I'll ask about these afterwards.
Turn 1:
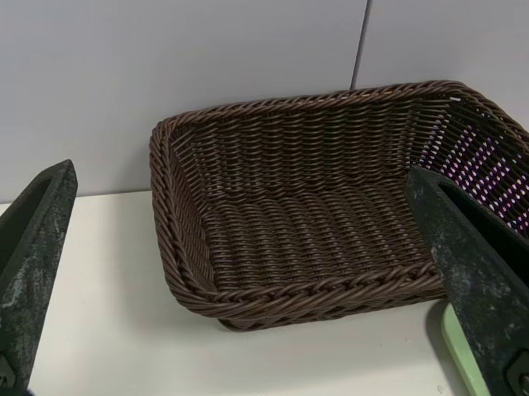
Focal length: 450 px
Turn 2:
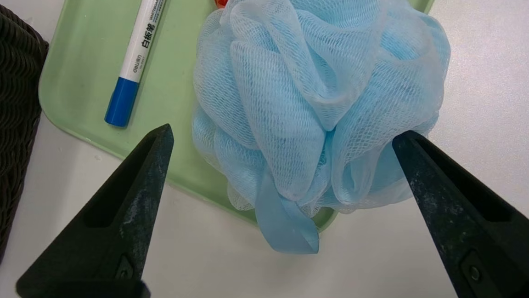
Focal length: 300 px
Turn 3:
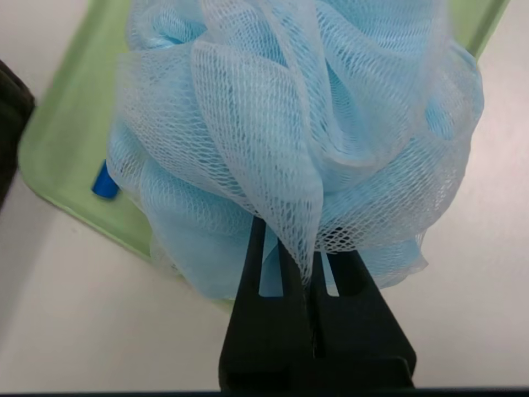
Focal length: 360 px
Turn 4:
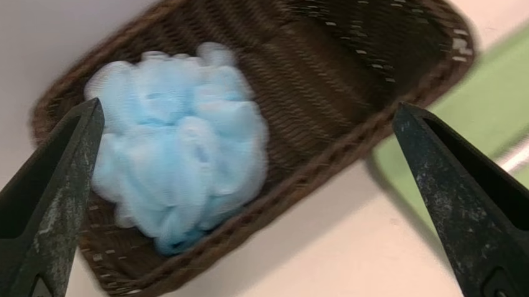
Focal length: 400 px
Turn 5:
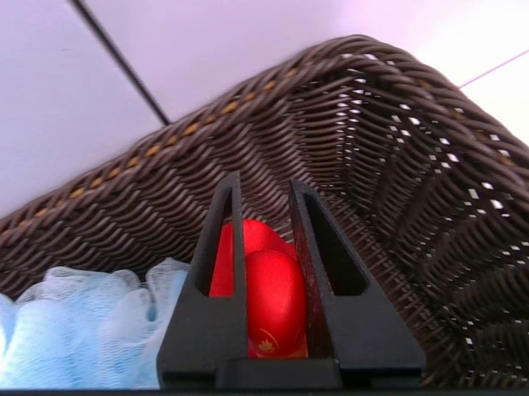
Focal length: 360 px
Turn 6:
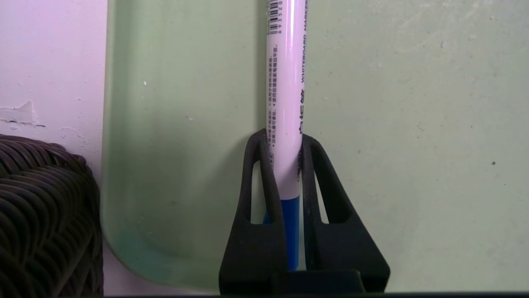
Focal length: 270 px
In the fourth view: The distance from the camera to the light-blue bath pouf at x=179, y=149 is 25.9 cm.
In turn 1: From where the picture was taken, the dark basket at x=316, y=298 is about 26.9 cm away.
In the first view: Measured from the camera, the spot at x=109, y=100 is 38.0 cm away.
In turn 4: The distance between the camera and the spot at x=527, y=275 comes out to 7.6 cm.
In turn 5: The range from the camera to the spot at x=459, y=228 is 15.9 cm.
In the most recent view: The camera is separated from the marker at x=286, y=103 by 10.4 cm.
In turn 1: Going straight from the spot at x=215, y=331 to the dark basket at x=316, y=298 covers 12.2 cm.
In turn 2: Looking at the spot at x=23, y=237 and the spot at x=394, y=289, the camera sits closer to the spot at x=394, y=289.
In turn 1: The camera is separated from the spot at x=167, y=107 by 39.7 cm.
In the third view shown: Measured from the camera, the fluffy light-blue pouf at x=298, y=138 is 11.0 cm away.
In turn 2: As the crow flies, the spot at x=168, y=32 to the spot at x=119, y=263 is 20.6 cm.
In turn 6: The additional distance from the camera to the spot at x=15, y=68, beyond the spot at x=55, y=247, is 3.7 cm.
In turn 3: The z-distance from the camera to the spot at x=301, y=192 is 11.3 cm.
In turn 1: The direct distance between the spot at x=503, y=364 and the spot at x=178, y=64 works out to 33.5 cm.
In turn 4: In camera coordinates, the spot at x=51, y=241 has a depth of 7.7 cm.
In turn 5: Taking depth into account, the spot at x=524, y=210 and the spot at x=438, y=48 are 13.3 cm apart.
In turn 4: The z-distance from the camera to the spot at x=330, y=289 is 32.1 cm.
